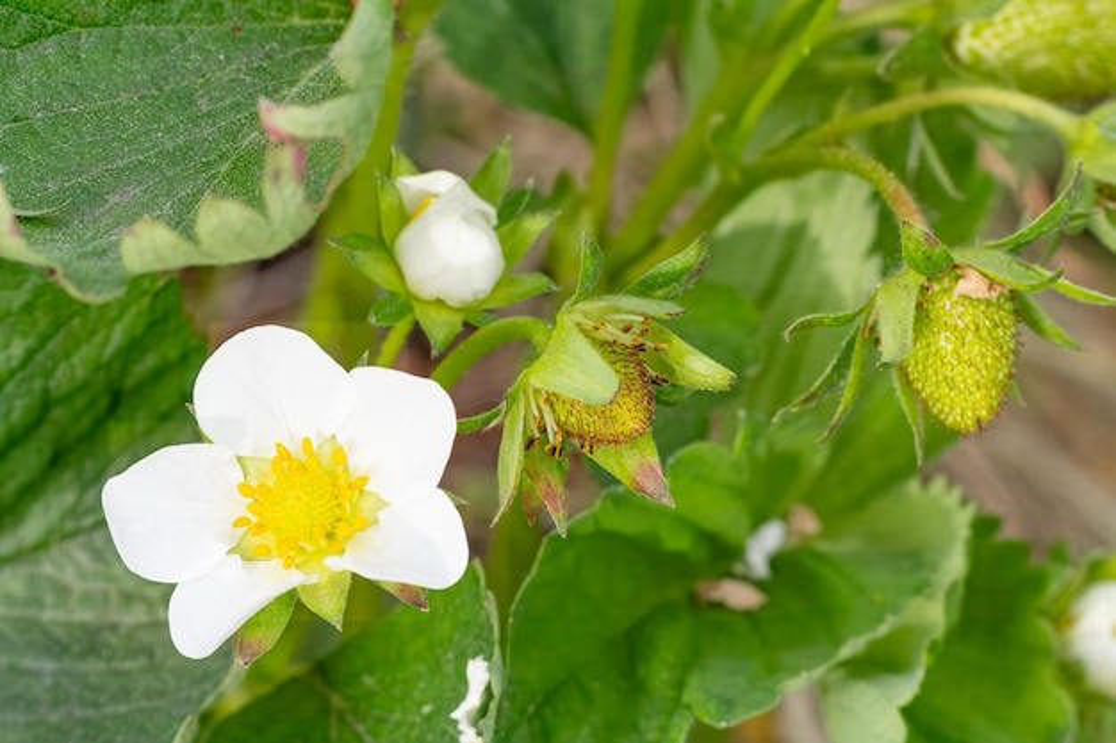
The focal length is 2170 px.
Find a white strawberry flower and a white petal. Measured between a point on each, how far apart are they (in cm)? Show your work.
White strawberry flower: at (291, 487), depth ≈ 17.8 cm
White petal: at (270, 392), depth ≈ 17.6 cm
Difference across the image ≈ 0.8 cm
Depth difference = 17.8 - 17.6 = 0.2 cm
Straight-line distance = √(difference across the image² + depth difference²) = √(0.8² + 0.2²) = 0.8 cm
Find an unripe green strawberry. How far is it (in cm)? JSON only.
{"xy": [963, 348], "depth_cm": 17.8}
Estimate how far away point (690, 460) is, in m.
0.195
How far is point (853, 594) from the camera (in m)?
0.205
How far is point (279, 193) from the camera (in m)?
0.161
